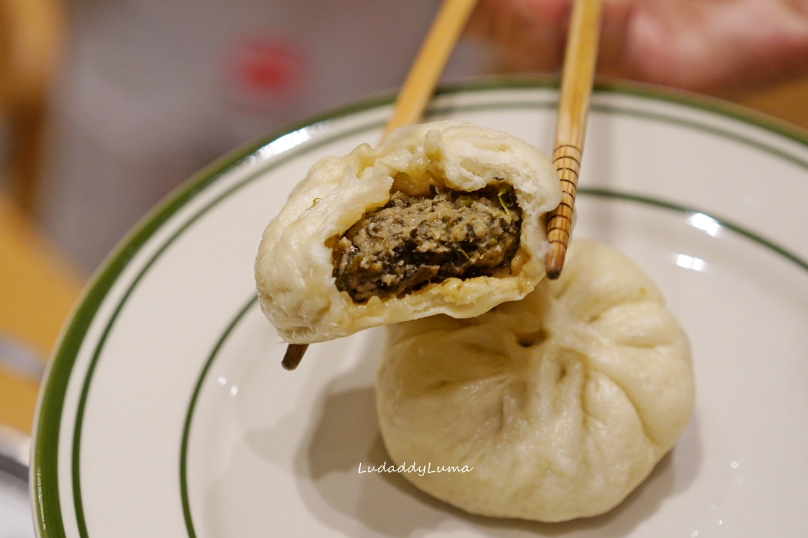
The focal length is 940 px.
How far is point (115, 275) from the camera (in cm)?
26.4
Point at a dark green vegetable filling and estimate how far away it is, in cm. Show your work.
Position in the image: (427, 241)
Opposite edges: (334, 269), (521, 216)
Size in pixels = sqrt((521 - 334)^2 + (269 - 216)^2) = 194 px
Physical size ≈ 4.1 cm
Distance from the camera = focal length * physical size / size in pixels = 940 * 4.1 / 194 = 19.9 cm
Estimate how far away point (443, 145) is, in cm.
19.8
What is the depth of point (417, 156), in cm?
20.3
